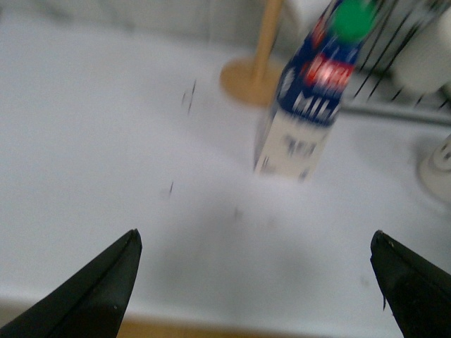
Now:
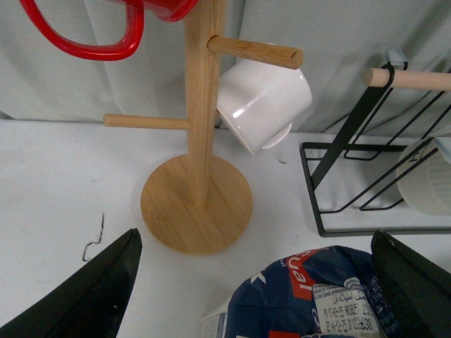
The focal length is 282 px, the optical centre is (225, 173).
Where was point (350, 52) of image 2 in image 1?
hidden
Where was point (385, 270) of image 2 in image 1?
on the gripper
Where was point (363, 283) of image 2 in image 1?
moved
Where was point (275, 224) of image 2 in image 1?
hidden
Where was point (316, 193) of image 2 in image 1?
hidden
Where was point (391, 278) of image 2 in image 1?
on the gripper
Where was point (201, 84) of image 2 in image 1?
out of view
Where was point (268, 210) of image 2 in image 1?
hidden
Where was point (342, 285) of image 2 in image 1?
moved
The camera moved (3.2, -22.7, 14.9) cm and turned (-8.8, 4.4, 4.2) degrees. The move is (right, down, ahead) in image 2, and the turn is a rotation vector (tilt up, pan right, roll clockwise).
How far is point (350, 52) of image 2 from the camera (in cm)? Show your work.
Match in image 1: hidden, so can't triangulate
Estimated depth ≈ 26.9 cm
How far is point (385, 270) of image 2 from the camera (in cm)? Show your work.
Match in image 1: it moves with the camera, so can't triangulate
Estimated depth ≈ 9.2 cm
